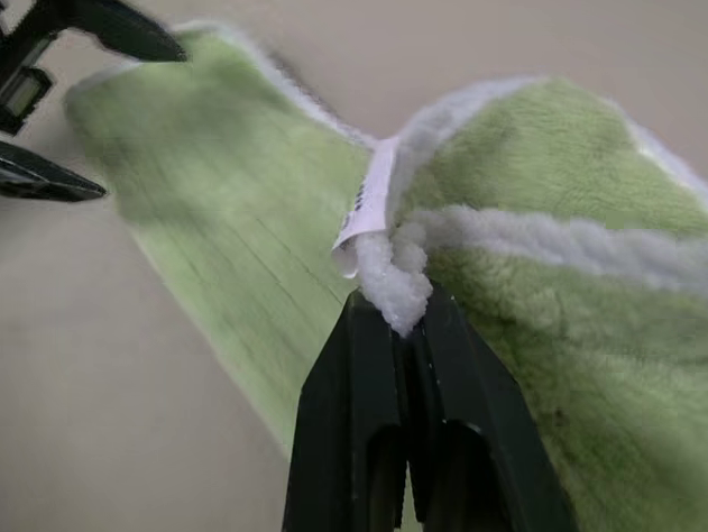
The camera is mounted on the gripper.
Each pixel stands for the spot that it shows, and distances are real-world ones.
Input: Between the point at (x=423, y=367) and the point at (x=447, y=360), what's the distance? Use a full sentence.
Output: The distance from the point at (x=423, y=367) to the point at (x=447, y=360) is 4 millimetres.
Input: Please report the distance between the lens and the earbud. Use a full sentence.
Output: There isn't an earbud in this view.
